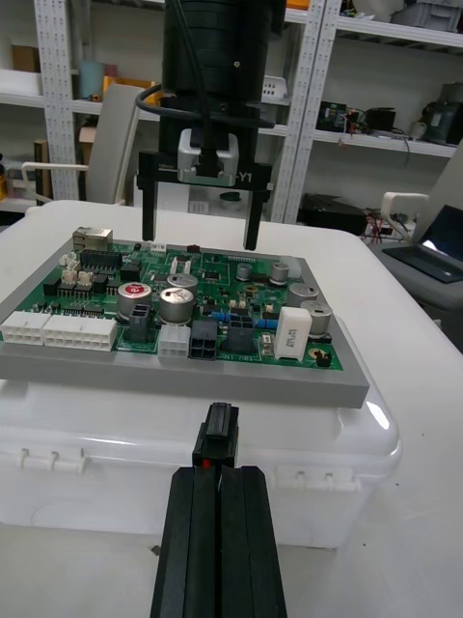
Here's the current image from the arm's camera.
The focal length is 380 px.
the plug at (214, 436) camera depth = 11.6 centimeters
the surface at (368, 47) camera depth = 229.8 centimeters
the surface at (287, 197) camera depth = 245.6 centimeters
the surface at (114, 549) camera depth = 23.2 centimeters
the surface at (73, 435) camera depth = 18.9 centimeters
the surface at (78, 474) camera depth = 19.6 centimeters
